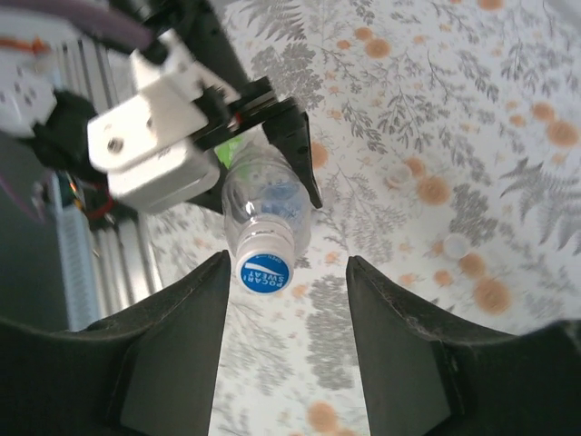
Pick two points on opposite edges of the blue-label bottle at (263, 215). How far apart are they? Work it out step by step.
True span ≈ 5.5 cm
Edges: (223, 215), (310, 215)
Apparent span = 310 - 223 = 87 px
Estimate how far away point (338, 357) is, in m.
0.41
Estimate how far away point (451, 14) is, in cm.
58.2
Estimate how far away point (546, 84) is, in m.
0.51
